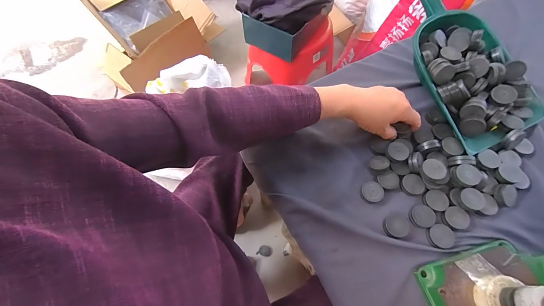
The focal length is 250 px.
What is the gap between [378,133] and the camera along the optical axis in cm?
39.0

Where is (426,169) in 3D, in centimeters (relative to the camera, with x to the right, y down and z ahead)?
(23.1, 2.5, 37.2)

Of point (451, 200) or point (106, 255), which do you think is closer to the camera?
point (106, 255)

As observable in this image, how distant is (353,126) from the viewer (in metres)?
0.441

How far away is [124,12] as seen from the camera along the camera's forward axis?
39.11 inches

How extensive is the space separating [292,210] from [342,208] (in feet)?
0.247

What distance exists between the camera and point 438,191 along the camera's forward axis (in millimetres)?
383

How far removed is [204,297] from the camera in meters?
0.231

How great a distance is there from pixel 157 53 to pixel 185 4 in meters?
0.268

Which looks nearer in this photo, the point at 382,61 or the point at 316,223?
the point at 316,223

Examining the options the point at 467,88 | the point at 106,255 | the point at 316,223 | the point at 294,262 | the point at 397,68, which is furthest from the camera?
the point at 294,262

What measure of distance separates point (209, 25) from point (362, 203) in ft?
3.196

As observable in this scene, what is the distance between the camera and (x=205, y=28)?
3.388ft

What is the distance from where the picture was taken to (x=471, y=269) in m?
0.314

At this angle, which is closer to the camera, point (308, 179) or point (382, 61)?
point (308, 179)

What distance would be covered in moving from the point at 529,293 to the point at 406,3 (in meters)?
0.762

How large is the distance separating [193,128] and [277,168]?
0.524 feet

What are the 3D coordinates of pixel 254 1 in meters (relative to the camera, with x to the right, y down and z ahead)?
(-0.052, -0.442, 0.725)

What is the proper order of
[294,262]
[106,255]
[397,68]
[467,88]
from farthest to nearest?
[294,262] → [397,68] → [467,88] → [106,255]

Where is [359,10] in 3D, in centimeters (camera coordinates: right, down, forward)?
(38.7, -62.8, 109.7)

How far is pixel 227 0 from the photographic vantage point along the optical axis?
1389mm

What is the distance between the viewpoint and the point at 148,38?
952 millimetres

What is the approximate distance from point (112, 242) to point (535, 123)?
2.041 ft
